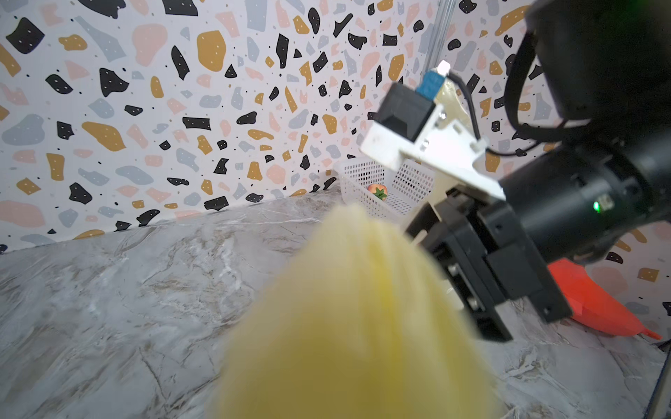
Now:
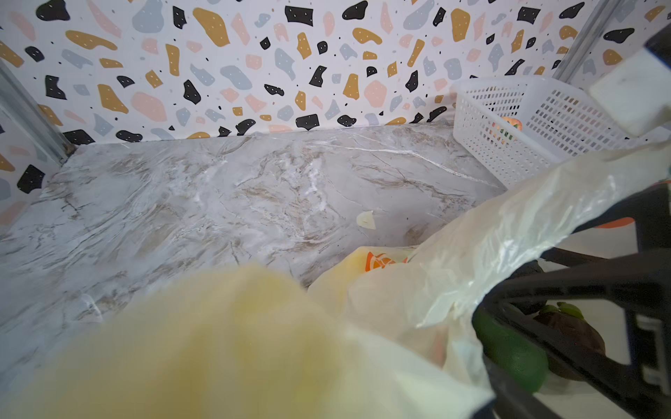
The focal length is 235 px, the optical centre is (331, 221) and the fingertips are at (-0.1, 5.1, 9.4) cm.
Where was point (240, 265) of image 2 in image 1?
[153, 370]
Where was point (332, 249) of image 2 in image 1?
[249, 324]
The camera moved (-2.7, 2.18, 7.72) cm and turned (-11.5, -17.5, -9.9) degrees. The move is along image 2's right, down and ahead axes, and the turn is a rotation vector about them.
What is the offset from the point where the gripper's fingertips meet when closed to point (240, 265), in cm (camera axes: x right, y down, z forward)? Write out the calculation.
Match in image 1: (153, 370)
Lens distortion: small
Without the rotation = (153, 370) rotated by (11.5, 17.5, 9.9) degrees = (242, 274)
Disparity in y = 274 - 265 = 9 px, too small to triangulate
Estimated depth ~ 32.5 cm
Right of the camera ~ -12.6 cm
Down from the camera ~ 5.7 cm
Offset = (right, down, depth) - fingertips = (-12.6, 5.7, 32.5) - (-0.1, 5.1, 9.4) = (-12.5, 0.6, 23.1) cm
If I closed now, would that point be between the fingertips? no
